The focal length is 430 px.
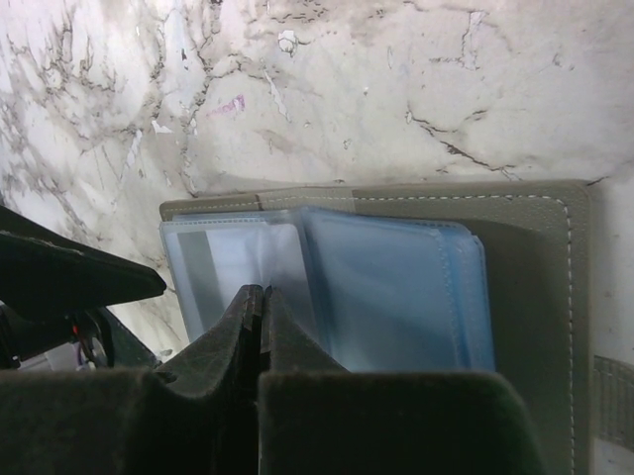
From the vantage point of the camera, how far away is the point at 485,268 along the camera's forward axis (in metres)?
0.109

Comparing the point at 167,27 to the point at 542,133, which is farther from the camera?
the point at 167,27

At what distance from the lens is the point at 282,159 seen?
15.2 cm

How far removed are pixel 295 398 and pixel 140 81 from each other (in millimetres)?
212

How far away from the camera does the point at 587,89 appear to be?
0.287ft

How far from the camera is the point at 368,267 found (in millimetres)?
124

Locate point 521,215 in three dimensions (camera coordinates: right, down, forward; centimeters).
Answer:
(4.6, -0.5, 10.1)

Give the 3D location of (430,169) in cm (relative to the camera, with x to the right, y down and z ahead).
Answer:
(2.9, -1.8, 11.5)

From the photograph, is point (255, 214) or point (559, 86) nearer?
point (559, 86)

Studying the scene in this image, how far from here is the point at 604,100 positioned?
0.086m

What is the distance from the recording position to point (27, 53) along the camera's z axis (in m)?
0.308

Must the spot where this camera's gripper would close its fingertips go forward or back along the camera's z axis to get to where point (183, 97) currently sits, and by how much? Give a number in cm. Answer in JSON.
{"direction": "forward", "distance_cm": 3.4}

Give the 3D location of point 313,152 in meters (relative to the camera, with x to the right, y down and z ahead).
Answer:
(-0.001, -0.028, 0.141)

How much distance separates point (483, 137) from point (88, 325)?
413mm

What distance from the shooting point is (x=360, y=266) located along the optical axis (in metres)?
0.126

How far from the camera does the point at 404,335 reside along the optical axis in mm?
119

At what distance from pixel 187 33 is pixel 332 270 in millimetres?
112

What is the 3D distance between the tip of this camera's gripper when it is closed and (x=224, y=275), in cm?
1.9

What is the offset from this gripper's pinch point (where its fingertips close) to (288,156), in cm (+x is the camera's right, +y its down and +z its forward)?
(0.8, -4.8, 0.1)

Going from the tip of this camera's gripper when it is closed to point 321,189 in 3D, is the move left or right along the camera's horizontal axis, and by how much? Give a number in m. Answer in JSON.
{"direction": "right", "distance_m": 0.019}

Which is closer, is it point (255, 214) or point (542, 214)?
point (542, 214)

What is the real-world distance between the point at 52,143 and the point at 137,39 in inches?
7.56

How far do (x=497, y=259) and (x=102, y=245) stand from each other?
29.8cm

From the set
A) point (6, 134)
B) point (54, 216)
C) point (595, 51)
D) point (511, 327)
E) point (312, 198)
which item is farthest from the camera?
point (6, 134)

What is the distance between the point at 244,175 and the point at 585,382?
4.99 inches

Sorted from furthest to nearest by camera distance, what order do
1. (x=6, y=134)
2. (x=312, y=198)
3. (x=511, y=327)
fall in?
(x=6, y=134)
(x=312, y=198)
(x=511, y=327)

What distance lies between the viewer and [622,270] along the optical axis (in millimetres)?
93
